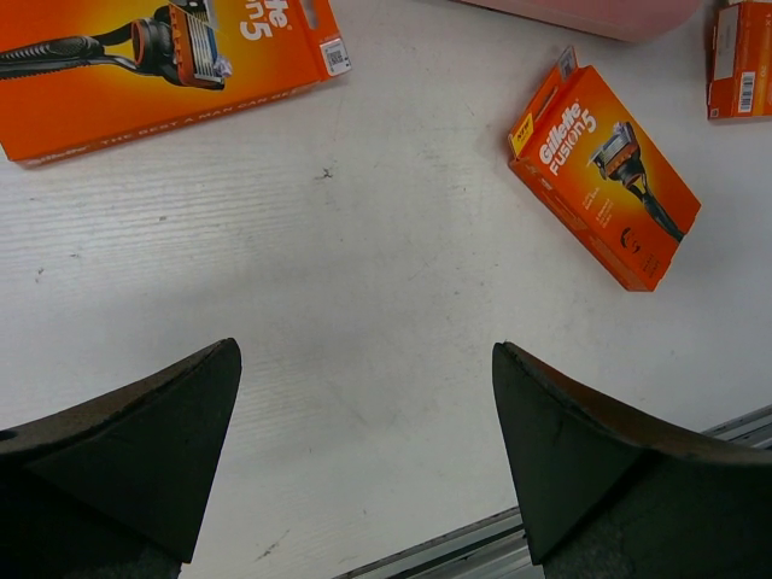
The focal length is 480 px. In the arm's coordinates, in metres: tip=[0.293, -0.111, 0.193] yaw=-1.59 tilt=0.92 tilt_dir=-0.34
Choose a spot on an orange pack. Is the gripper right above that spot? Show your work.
Orange pack: at (585, 157)
Going straight down, the gripper lands at: (275, 312)
Error right in the image ~ 0.239 m
Error up in the image ~ 0.122 m
Image right, in the arm's axes = (cos(yaw), sin(yaw)) = (cos(-1.59), sin(-1.59)) = (-0.019, -1.000)
Image up, in the arm's axes = (-sin(yaw), cos(yaw)) = (1.000, -0.019)
Move = error right * image right + error up * image up = 0.239 * (-0.019, -1.000) + 0.122 * (1.000, -0.019) = (0.117, -0.241) m
New position = tip + move = (0.293, -0.111) + (0.117, -0.241) = (0.410, -0.352) m
Distance to move = sqrt(0.117**2 + (-0.241)**2) = 0.268 m
Lined up (within 0.02 m)? 0.268 >= 0.02, so no
